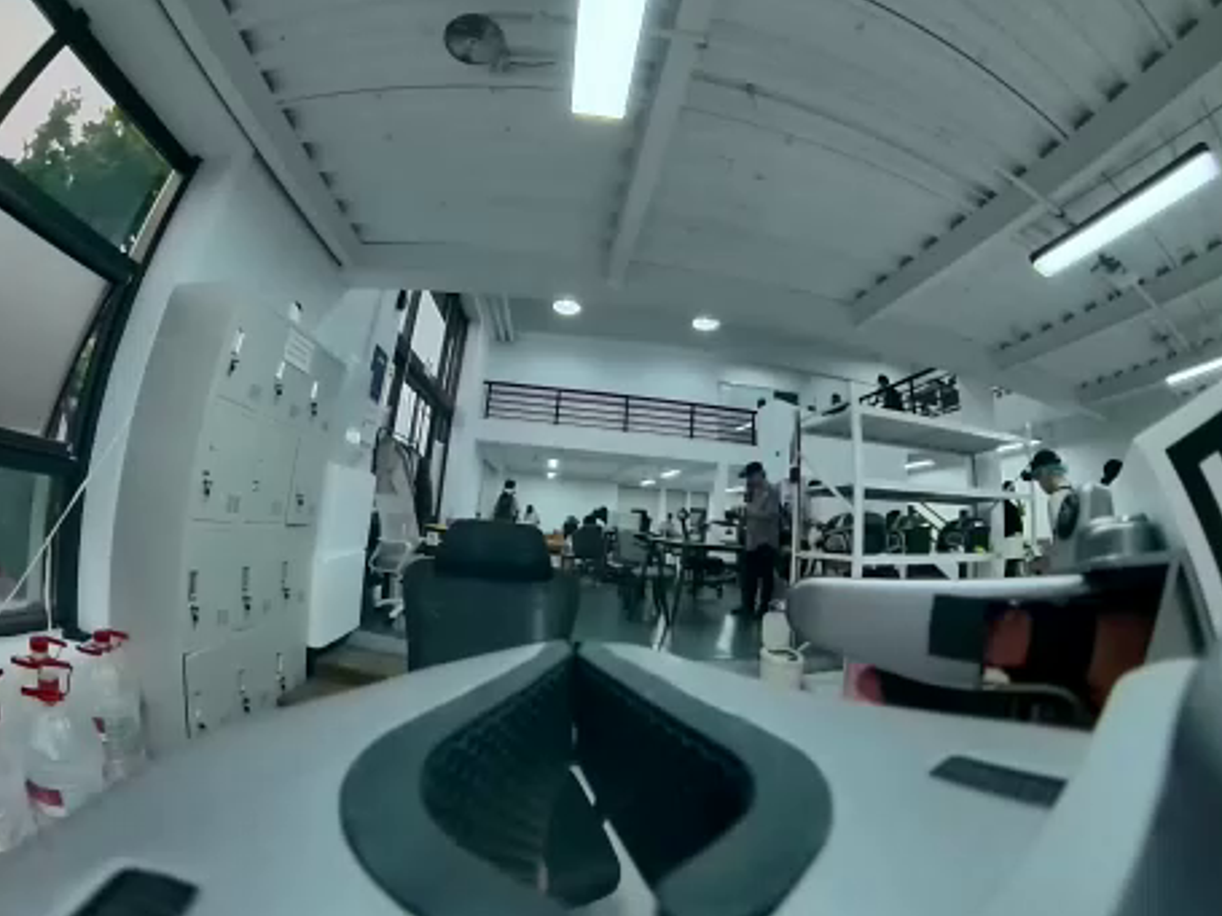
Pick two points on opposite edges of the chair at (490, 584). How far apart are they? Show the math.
Physical size ≈ 46.0 cm
Edge pixels: (404, 601), (560, 571)
Apparent size = √((560 - 404)² + (601 - 571)²) = 159 px
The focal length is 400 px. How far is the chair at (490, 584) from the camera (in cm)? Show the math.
Depth = focal length · physical size / apparent size = 400 · 46.0 / 159 = 115.7 cm
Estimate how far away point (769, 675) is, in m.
2.127
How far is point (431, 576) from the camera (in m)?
1.118
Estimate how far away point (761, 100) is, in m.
1.305
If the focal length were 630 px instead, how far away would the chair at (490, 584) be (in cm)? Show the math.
Depth = focal length · physical size / apparent size = 630 · 46.0 / 159 = 182.3 cm
